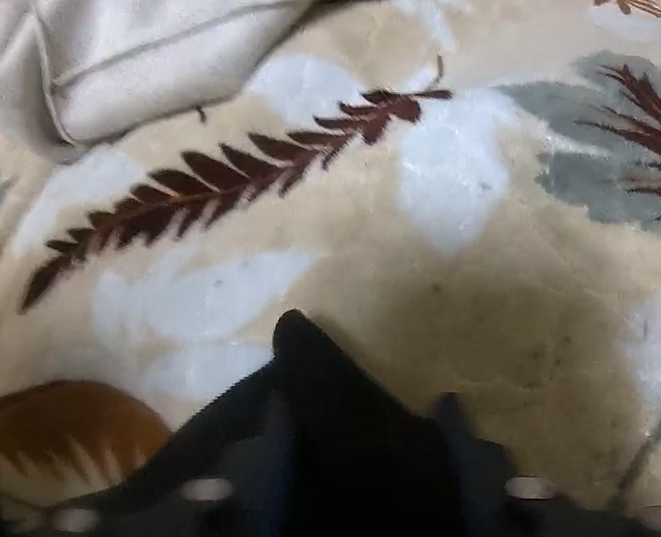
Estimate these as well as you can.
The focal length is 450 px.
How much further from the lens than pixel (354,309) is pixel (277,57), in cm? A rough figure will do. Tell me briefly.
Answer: That's about 7cm.
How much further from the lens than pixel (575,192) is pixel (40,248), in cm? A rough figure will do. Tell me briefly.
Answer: That's about 6cm.
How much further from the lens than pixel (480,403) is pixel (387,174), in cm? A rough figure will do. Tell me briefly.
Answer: That's about 4cm.
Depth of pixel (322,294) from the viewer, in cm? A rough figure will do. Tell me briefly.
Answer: 14cm from the camera.
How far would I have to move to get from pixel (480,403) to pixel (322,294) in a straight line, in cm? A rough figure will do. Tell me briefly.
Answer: Straight line: 6cm.
